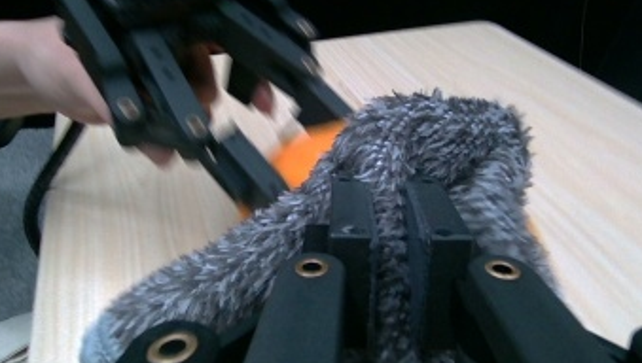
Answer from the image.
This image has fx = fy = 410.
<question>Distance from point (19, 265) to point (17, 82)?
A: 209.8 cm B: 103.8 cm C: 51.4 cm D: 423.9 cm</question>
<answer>B</answer>
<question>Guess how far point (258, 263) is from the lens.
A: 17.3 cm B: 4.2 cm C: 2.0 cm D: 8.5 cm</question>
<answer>D</answer>
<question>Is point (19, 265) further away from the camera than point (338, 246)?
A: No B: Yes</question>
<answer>B</answer>
